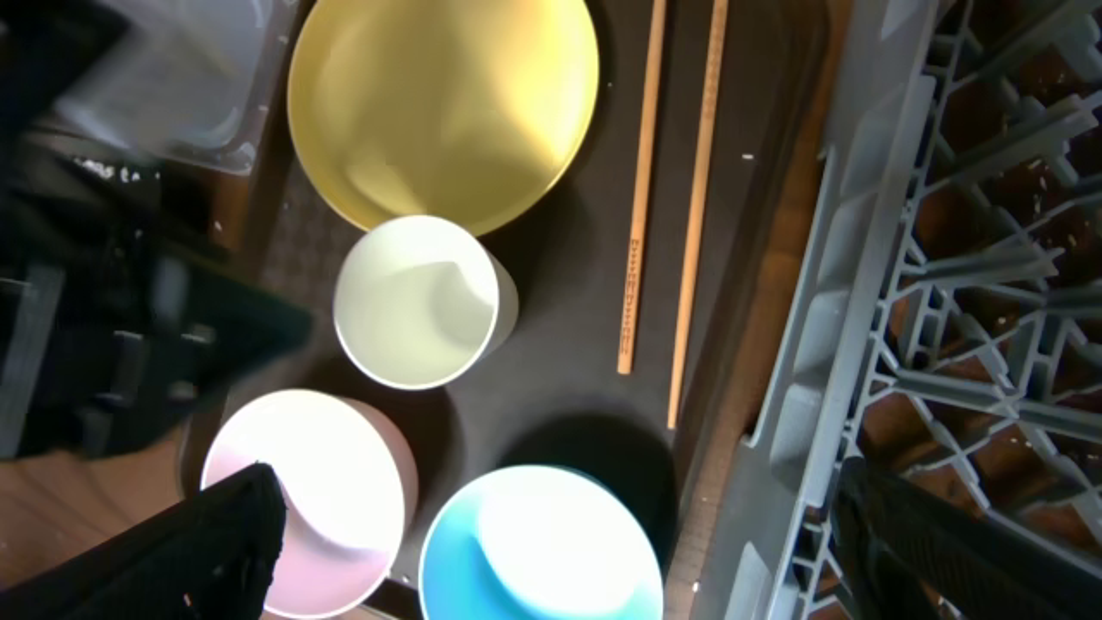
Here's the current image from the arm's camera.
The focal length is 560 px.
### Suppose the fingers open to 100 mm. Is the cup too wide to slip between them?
no

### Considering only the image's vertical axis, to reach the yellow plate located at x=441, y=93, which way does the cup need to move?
up

